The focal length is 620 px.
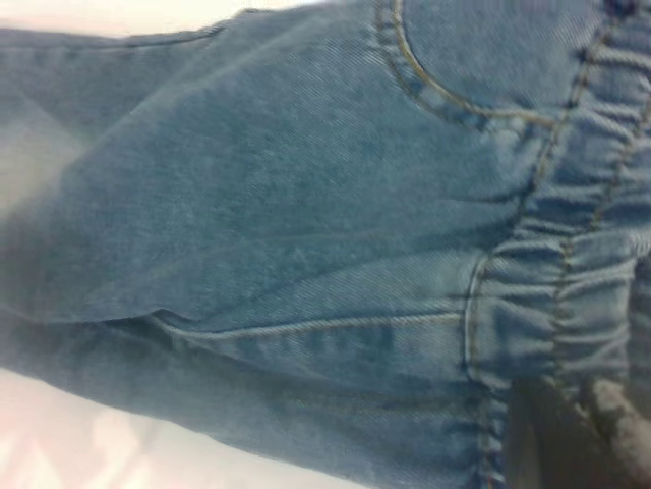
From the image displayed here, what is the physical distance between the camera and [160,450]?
0.858 ft

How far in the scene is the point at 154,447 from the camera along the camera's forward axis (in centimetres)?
26.3

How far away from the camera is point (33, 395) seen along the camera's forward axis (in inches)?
12.06

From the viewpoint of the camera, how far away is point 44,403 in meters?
0.30

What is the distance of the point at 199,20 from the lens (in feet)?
1.13

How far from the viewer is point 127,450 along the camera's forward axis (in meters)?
0.27

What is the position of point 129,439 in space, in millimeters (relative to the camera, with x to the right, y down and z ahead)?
(-83, 82, 271)

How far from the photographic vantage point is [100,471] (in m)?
0.27

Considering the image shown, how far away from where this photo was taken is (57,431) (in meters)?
0.29

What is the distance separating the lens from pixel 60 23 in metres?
0.41

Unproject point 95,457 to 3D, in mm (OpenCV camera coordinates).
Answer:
(-99, 92, 276)

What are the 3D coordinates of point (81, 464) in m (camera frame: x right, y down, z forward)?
(-0.106, 0.095, 0.278)
